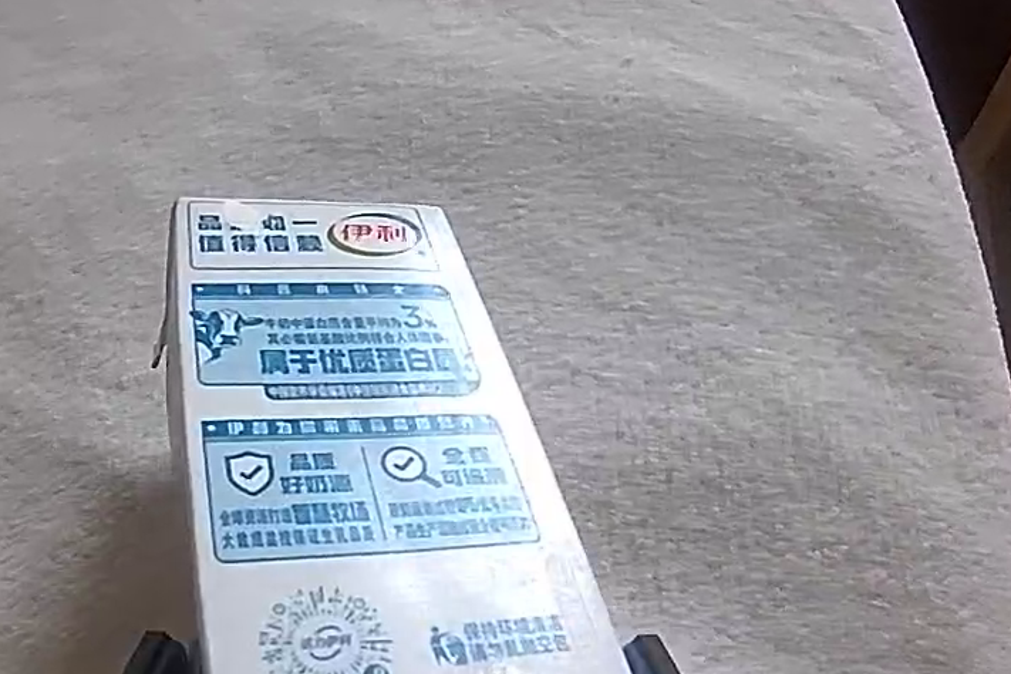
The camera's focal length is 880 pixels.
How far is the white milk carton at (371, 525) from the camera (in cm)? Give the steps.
True size ≈ 4.8 cm
Opposite edges: (192, 551), (562, 498)
Apparent size = √((562 - 192)² + (551 - 498)²) = 374 px
Depth = focal length × true size / apparent size = 880 × 4.8 / 374 = 11.3 cm
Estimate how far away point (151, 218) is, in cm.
21.0
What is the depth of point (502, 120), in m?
0.213
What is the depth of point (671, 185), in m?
0.200
